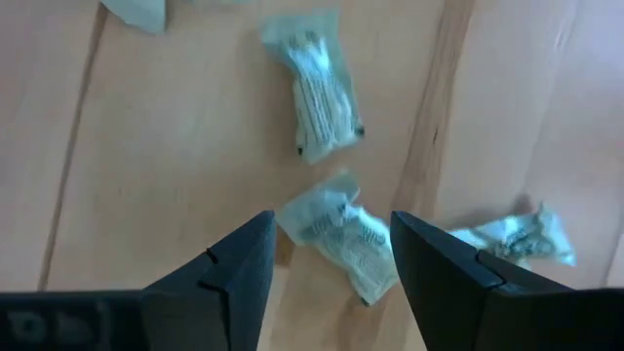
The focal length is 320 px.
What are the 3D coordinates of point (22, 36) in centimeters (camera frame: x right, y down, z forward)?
(-9.6, -4.6, 10.5)

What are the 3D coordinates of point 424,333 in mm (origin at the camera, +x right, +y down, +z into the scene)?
(31, 44, 86)

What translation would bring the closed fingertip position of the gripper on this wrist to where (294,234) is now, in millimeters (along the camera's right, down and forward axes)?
(-16, 5, 13)

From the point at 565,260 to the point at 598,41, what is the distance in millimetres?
92

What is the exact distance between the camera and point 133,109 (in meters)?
0.112

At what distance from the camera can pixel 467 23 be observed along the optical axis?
4.88 inches

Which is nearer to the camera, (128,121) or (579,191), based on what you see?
(128,121)

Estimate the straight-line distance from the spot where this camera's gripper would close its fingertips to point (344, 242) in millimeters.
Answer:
12

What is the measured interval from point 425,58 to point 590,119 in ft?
0.259

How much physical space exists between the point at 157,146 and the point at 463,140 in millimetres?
118

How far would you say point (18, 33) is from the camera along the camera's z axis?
105 mm

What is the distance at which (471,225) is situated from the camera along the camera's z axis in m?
0.132

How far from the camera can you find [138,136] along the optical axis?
0.113 metres

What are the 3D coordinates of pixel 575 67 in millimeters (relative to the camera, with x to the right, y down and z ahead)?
(111, -44, 131)

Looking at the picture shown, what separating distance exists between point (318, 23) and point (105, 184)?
9.6 centimetres

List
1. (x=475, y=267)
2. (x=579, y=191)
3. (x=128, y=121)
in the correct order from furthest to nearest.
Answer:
(x=579, y=191) → (x=128, y=121) → (x=475, y=267)

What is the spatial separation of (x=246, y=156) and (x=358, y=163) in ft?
0.140

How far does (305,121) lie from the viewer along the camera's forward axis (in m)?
0.110

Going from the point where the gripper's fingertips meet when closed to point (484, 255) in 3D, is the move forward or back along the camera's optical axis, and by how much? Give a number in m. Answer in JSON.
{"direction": "back", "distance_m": 0.034}

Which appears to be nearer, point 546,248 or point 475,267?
point 475,267

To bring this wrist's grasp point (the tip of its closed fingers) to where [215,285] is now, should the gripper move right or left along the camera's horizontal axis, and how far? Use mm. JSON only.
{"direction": "left", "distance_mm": 28}

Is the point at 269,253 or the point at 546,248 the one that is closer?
the point at 269,253

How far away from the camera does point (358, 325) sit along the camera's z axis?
0.130 meters

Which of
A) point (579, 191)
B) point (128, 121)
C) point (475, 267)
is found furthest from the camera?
point (579, 191)

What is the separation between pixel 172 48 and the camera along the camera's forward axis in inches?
4.39

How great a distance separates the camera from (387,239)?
0.396ft

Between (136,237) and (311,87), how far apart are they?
84 millimetres
